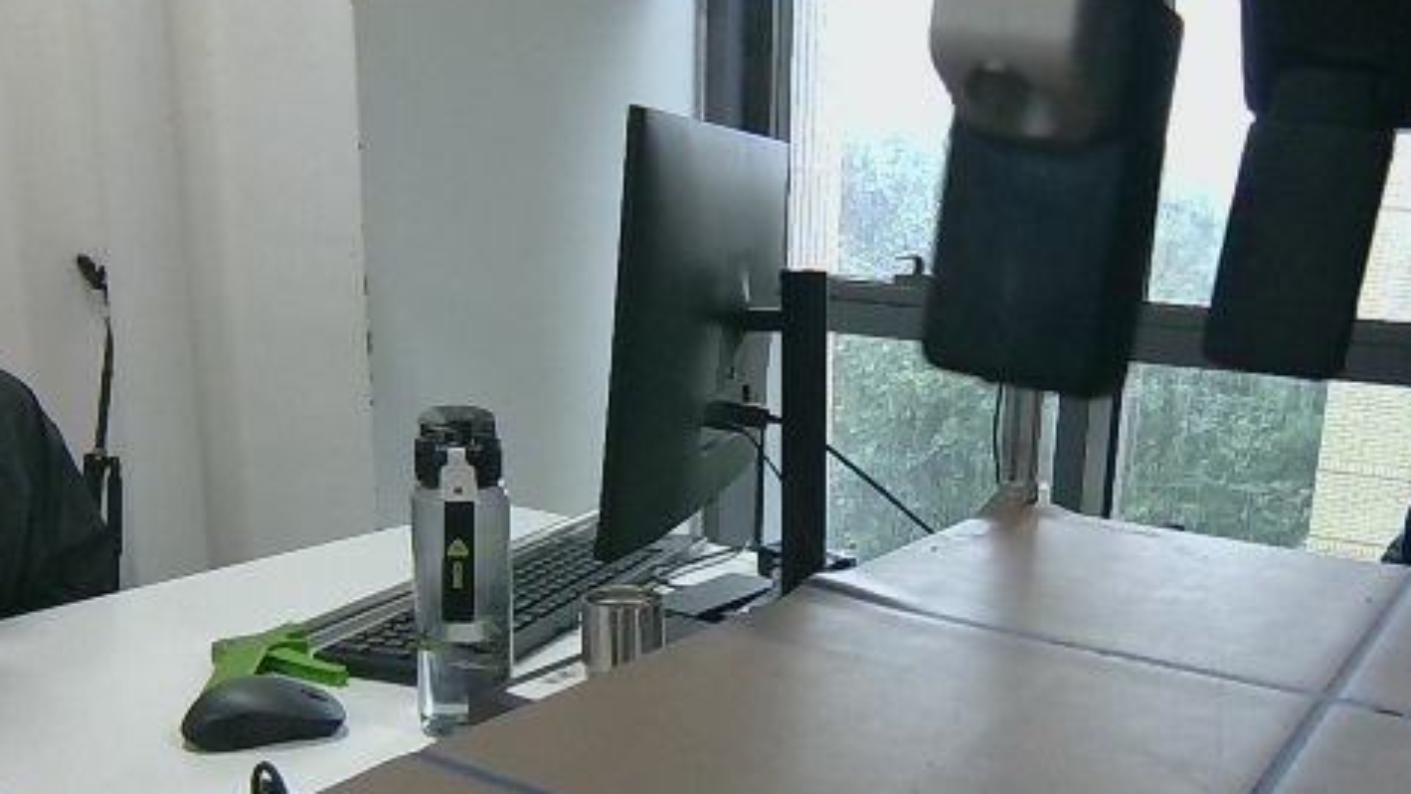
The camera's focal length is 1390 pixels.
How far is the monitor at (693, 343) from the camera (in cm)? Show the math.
Real size ≈ 30.9 cm
Edges: (681, 520), (710, 124)
Size in the image = √((710 - 681)² + (520 - 124)²) = 397 px
Depth = focal length × real size / size in the image = 1390 × 30.9 / 397 = 108.2 cm
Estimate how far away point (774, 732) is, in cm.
79.5
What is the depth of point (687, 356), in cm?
108.8
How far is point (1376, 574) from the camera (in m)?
1.215
